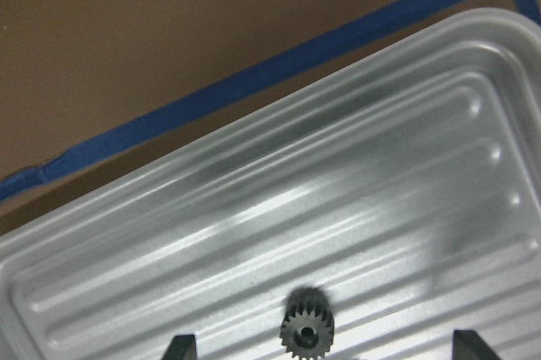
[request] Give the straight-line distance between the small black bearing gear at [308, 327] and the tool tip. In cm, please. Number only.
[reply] 0.9
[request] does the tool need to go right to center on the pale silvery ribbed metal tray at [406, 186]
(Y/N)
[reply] Y
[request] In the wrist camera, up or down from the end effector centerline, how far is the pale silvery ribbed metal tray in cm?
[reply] up by 5.9
